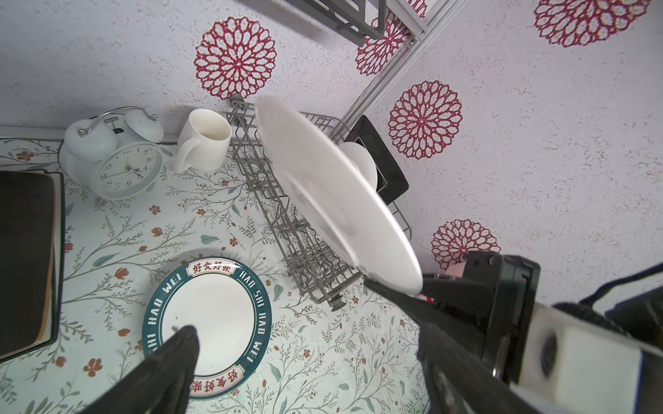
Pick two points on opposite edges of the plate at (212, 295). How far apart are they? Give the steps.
Actual size ≈ 17.7 cm
Edge pixels: (163, 280), (256, 367)
Size in pixels = √((256 - 163)² + (367 - 280)²) = 127 px
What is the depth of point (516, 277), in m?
0.14
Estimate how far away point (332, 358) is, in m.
0.44
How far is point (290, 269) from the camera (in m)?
0.47
